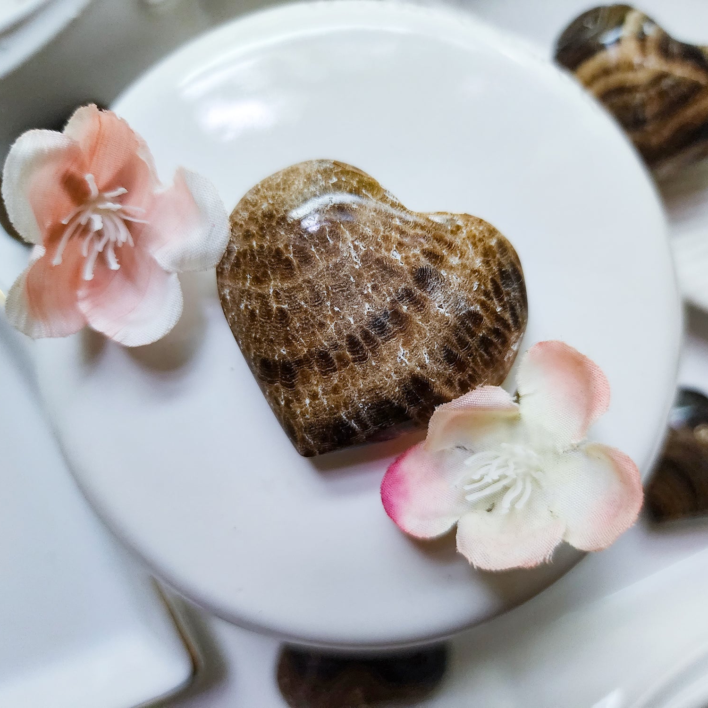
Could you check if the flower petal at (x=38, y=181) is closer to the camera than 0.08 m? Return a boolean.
false
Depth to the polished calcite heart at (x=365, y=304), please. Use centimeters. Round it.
13
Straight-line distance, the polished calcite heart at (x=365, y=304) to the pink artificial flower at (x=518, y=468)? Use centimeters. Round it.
4
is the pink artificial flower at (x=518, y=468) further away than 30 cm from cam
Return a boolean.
false
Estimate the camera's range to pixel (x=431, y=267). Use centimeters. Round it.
13
